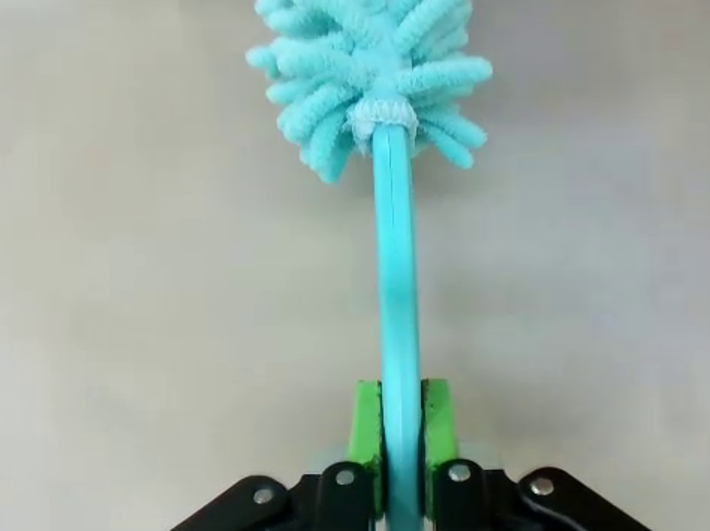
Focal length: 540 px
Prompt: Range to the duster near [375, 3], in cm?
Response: ~12.5 centimeters

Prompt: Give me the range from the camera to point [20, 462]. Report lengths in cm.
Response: ~32.4 centimeters

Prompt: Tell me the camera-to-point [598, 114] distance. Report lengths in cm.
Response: ~25.0 centimeters

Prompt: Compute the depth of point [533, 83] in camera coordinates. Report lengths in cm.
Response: ~25.8 centimeters

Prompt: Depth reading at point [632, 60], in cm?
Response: ~24.6 centimeters

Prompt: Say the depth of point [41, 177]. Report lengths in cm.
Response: ~32.5 centimeters

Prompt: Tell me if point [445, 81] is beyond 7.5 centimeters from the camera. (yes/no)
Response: yes

